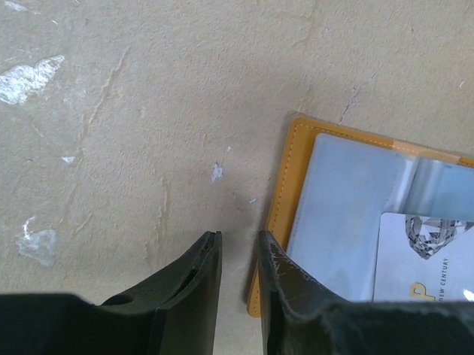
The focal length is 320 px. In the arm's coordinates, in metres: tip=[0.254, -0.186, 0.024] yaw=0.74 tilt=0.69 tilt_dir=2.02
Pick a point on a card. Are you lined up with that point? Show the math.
Card: at (438, 252)
Spot straight below the gripper: (234, 229)
Error right in the picture ≈ 0.100 m
Error up in the picture ≈ -0.012 m
Picture right, in the arm's axes = (cos(yaw), sin(yaw)) = (cos(0.74), sin(0.74)) = (0.738, 0.674)
Picture up, in the arm's axes = (-sin(yaw), cos(yaw)) = (-0.674, 0.738)
Move = error right × picture right + error up × picture up = 0.100 × (0.738, 0.674) + (-0.012) × (-0.674, 0.738) = (0.082, 0.059) m
New position = tip + move = (0.254, -0.186) + (0.082, 0.059) = (0.336, -0.127) m
Length of the move = √(0.082² + 0.059²) = 0.101 m
Lined up (within 0.02 m)? 0.101 ≥ 0.02, so no
